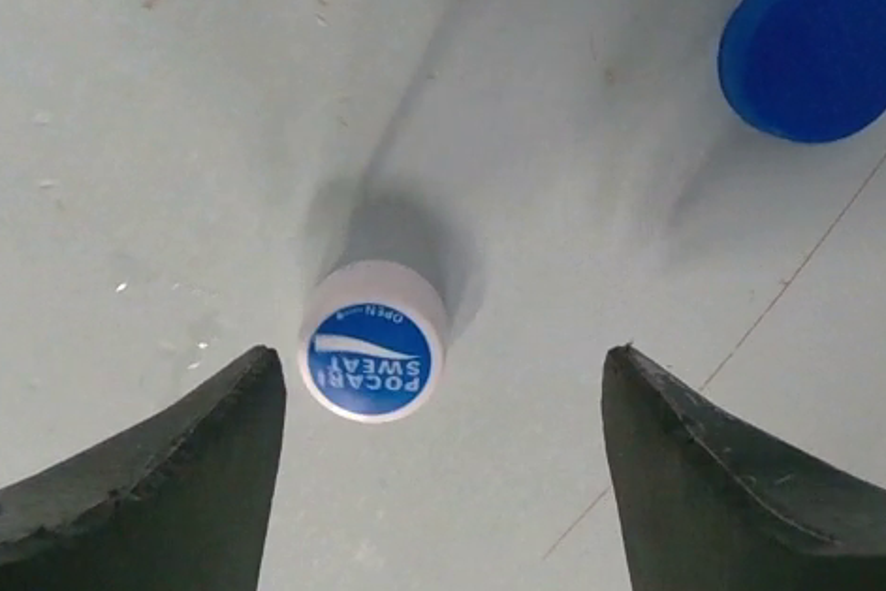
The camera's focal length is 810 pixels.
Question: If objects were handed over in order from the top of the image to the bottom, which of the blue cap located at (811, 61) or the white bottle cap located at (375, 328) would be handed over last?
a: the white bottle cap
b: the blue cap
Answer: a

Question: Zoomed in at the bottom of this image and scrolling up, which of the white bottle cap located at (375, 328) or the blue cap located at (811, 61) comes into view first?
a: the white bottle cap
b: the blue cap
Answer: a

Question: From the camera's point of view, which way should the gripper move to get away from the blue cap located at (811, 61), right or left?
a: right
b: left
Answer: b

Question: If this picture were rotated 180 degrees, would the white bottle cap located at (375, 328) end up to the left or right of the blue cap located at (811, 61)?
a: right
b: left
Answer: a

